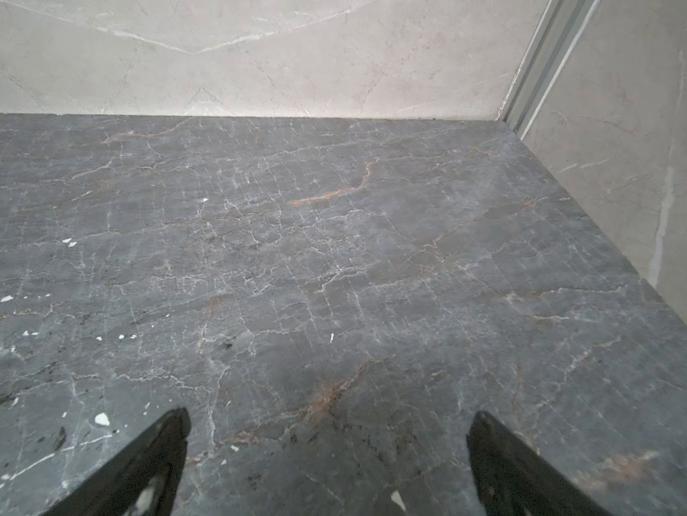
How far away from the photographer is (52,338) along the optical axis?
174mm

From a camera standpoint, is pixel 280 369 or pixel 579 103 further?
pixel 579 103

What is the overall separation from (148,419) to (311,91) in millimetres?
381

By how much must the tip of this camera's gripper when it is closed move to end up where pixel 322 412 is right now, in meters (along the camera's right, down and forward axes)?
(-0.007, 0.031, 0.067)

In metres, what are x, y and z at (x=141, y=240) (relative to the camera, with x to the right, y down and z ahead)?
(-0.166, -0.013, 0.229)

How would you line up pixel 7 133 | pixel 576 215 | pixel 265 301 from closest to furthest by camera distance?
pixel 265 301, pixel 576 215, pixel 7 133

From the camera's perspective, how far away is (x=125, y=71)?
1.145 feet

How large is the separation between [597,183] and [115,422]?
0.478 m

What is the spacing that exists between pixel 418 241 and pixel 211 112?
1.088ft

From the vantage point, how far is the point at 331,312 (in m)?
0.201

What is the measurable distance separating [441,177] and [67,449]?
1.131 feet

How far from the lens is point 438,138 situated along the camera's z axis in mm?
366

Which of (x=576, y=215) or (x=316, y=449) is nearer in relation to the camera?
(x=316, y=449)

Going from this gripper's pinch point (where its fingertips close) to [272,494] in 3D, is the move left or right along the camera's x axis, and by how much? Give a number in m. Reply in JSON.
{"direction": "left", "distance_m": 0.029}

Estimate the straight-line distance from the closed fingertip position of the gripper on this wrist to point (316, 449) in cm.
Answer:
7.2

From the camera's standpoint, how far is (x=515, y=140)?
1.240 feet

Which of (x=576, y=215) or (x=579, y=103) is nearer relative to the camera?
(x=576, y=215)

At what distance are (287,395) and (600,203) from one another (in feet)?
1.272

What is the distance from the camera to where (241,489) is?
5.41 inches

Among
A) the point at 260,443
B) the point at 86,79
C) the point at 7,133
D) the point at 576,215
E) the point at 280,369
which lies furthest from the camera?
the point at 86,79

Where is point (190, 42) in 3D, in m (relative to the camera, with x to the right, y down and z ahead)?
(-0.185, -0.244, 0.340)

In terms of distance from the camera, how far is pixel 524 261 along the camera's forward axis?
0.245 metres

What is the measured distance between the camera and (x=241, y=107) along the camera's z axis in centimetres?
38.9

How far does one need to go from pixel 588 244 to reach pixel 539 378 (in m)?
0.149

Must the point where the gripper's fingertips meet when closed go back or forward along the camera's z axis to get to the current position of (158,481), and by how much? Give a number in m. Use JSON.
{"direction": "back", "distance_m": 0.017}

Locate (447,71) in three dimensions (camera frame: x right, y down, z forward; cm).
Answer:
(13.9, -23.6, 39.4)

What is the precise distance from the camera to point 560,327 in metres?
0.208
